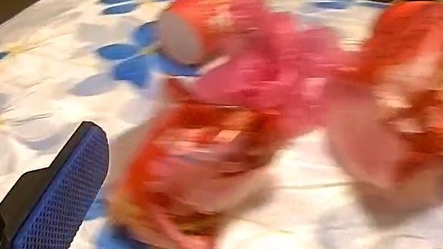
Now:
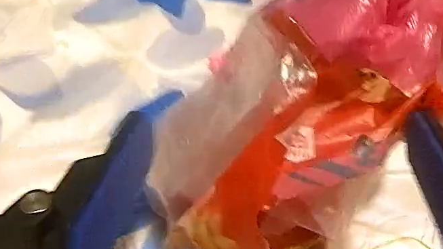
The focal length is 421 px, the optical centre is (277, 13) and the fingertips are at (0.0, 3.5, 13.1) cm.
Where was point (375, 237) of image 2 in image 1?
[261, 230]
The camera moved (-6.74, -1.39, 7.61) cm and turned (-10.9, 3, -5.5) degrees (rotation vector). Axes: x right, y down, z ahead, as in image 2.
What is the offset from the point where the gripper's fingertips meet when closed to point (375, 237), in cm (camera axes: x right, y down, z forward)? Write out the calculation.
Match in image 1: (261, 230)
Lens distortion: too large to triangulate
Depth: about 14.3 cm
Right of the camera: about 3.8 cm
Down from the camera: about 8.7 cm
From the fingertips = (right, down, depth) - fingertips = (3.8, 8.7, 14.3) - (0.0, 3.5, 13.1) = (3.8, 5.2, 1.2) cm
Would closing now pinch that exact spot? no
